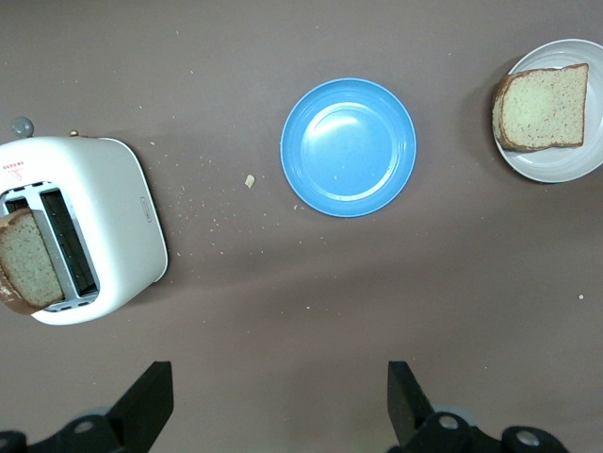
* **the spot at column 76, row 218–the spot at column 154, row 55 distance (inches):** 10.7
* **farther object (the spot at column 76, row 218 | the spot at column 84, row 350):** spot at column 84, row 350
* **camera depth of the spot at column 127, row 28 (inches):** 20.6
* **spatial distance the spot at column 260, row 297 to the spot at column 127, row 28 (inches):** 17.7
